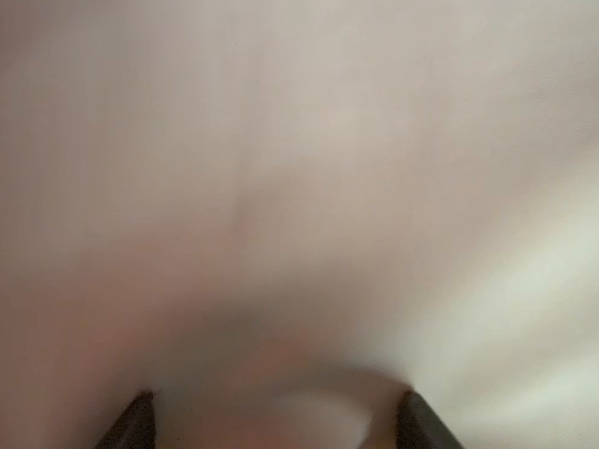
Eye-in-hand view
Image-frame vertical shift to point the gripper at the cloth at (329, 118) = up
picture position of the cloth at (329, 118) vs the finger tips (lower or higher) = higher
